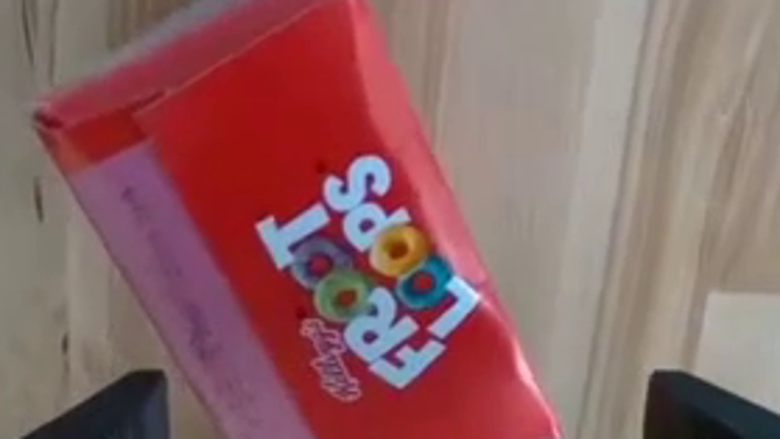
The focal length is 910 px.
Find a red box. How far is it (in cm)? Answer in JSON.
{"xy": [297, 255], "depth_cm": 11.1}
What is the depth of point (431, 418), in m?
0.12
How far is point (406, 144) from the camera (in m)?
0.11
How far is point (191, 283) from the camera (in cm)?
11.2
